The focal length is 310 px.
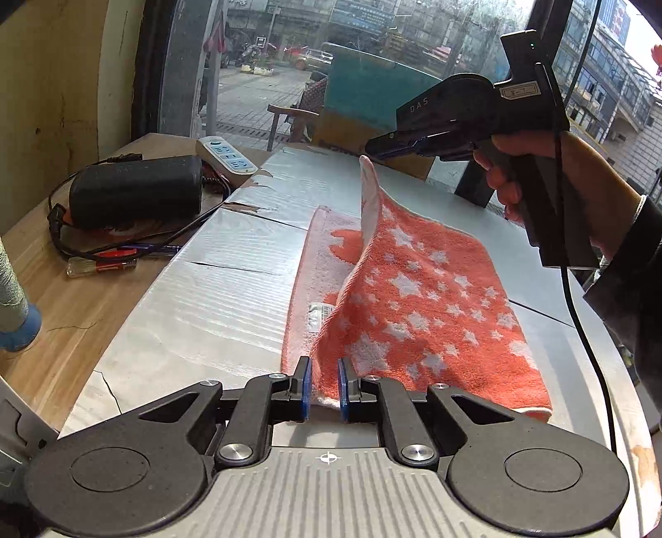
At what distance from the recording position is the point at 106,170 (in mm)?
308

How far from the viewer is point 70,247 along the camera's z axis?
0.278 m

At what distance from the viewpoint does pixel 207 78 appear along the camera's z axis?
1.767ft

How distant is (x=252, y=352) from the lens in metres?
0.223

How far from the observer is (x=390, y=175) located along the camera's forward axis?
23.07 inches

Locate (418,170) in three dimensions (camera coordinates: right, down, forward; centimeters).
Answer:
(22.7, -29.6, 70.6)

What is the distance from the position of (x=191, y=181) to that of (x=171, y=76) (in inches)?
17.46

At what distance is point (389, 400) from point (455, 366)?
0.181 meters

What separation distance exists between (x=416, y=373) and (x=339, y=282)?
11.8cm

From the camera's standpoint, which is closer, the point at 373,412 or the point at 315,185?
the point at 373,412

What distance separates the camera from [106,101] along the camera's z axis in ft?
1.406

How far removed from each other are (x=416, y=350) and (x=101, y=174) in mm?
416

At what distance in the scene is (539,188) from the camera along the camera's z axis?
172mm

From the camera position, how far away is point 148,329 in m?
0.210

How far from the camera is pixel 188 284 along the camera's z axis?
25.3 centimetres

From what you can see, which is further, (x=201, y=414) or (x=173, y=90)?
(x=173, y=90)

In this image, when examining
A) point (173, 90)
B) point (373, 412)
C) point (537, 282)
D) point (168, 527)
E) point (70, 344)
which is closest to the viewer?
point (168, 527)

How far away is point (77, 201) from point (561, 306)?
0.733 meters

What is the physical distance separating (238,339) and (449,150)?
0.744 ft

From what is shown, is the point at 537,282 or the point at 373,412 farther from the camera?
the point at 537,282

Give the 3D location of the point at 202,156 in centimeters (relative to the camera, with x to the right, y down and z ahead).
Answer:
(-22.6, -24.2, 49.4)

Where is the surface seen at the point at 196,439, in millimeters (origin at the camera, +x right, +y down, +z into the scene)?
(-33, 38, 68)

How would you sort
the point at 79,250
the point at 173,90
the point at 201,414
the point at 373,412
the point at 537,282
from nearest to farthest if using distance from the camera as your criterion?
the point at 201,414, the point at 373,412, the point at 79,250, the point at 537,282, the point at 173,90
